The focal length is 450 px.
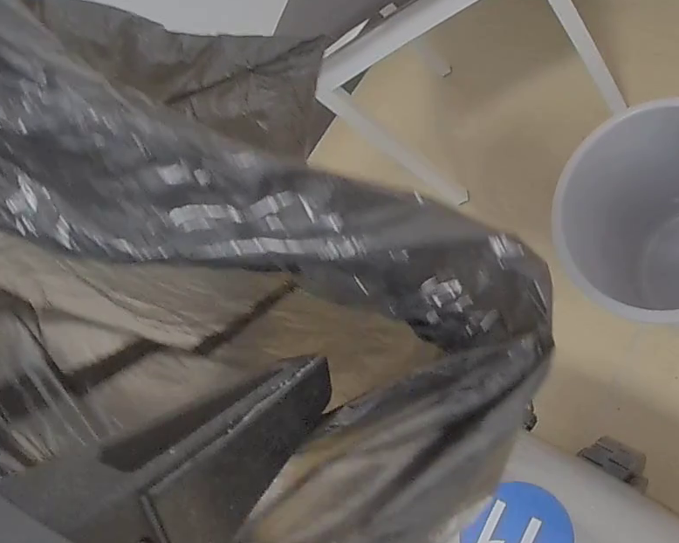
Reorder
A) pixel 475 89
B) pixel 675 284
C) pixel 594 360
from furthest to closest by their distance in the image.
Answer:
pixel 475 89, pixel 594 360, pixel 675 284

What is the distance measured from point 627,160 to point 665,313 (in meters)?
0.206

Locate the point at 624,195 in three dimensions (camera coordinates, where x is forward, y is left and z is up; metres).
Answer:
(0.456, -0.328, 0.076)

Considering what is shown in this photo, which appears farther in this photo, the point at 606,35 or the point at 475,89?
the point at 475,89

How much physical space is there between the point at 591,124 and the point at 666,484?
56.4 cm

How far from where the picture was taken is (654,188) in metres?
0.453

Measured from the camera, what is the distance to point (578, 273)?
0.379m

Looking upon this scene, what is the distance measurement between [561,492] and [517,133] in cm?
63.9

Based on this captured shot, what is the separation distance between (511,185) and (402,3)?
0.395 m

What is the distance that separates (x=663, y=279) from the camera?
50.5 centimetres

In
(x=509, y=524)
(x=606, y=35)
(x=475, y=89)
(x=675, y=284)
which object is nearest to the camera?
(x=509, y=524)

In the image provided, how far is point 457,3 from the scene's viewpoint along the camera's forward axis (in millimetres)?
453

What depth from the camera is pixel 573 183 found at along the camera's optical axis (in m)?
0.417

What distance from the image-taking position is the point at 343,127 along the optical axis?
1.229 m

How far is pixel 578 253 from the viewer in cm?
40.8

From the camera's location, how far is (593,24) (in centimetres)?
70.1

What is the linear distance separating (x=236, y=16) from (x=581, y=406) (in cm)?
110.1

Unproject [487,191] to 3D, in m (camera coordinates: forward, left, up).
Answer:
(0.785, -0.261, 0.139)

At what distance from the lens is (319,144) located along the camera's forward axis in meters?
1.290

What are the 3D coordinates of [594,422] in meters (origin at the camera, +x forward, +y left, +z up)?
(0.541, -0.312, -0.218)

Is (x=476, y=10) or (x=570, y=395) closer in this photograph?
(x=570, y=395)

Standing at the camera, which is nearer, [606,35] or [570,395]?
[570,395]

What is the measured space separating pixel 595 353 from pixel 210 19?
1.077 metres
